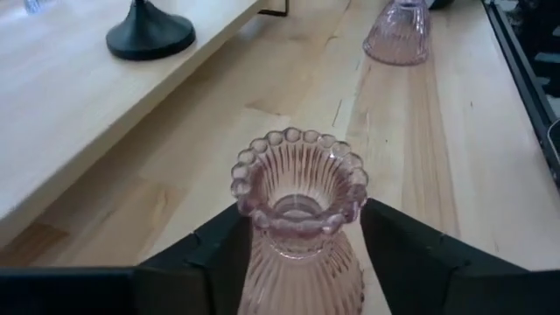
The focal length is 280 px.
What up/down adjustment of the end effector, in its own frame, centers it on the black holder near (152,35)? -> up 7.1 cm
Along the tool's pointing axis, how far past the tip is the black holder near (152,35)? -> 14.0 cm
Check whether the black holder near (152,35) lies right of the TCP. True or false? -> false
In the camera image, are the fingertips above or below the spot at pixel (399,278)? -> above
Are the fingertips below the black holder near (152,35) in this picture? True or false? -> true
